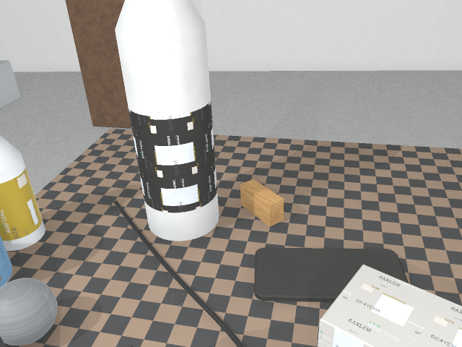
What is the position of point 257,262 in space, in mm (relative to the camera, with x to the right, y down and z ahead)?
(28, 93, 453)

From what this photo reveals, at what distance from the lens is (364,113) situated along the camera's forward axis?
9.335 feet

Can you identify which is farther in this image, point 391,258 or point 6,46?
point 6,46

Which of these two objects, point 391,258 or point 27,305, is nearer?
point 27,305

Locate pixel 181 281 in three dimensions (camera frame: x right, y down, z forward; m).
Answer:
(-0.050, 0.109, 0.438)

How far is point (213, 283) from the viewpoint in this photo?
44.1 cm

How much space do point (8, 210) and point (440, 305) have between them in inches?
16.98

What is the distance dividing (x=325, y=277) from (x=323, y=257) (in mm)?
30

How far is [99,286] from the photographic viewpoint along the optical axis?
44.5 centimetres

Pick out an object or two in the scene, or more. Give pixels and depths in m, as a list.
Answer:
- phone (316,271): 0.438 m
- block (262,202): 0.515 m

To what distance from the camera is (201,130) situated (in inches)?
17.76

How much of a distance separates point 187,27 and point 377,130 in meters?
2.40

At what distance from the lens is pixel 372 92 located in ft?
10.39

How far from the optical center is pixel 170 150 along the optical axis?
1.457ft

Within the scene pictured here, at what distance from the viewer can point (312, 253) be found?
46.2 cm

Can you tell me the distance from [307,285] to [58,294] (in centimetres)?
24.9

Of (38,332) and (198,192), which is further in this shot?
(198,192)

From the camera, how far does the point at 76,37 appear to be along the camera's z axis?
256.5 centimetres
